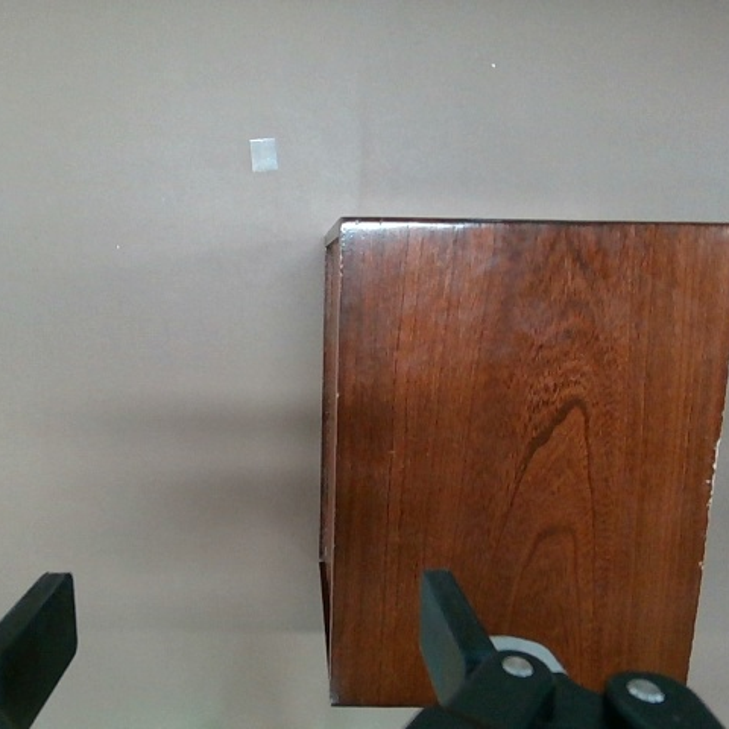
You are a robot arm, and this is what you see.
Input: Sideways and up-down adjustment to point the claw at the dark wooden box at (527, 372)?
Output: 16.6 centimeters to the right and 4.2 centimeters up.
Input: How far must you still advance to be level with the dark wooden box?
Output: 22.2 centimeters.
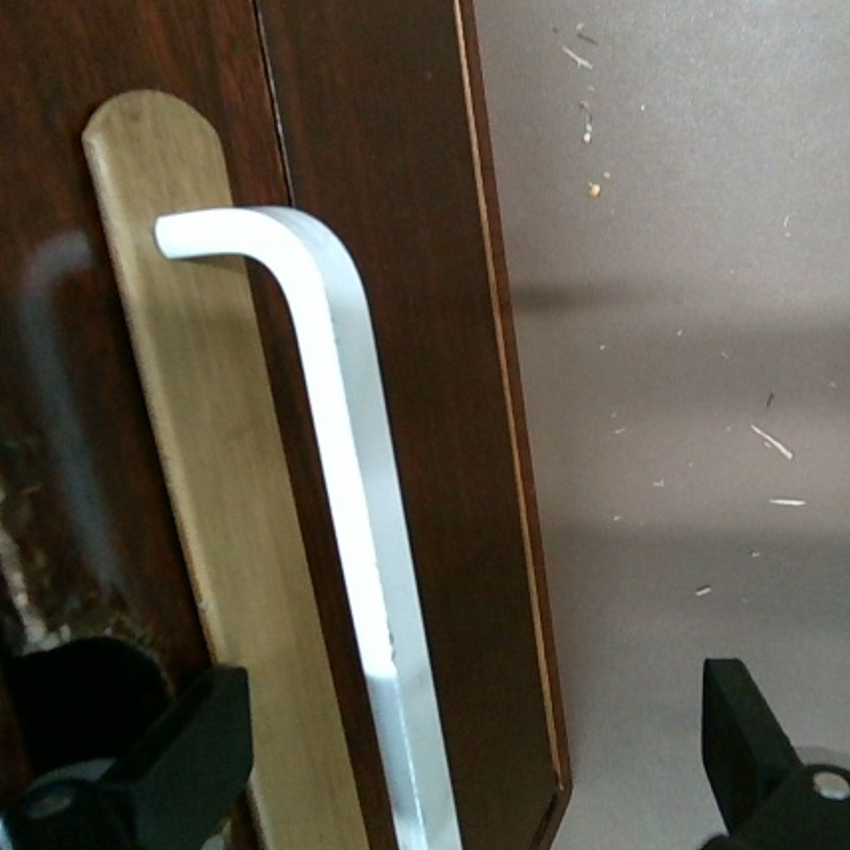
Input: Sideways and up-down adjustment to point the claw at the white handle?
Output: 2.5 centimeters to the left and 8.7 centimeters up.
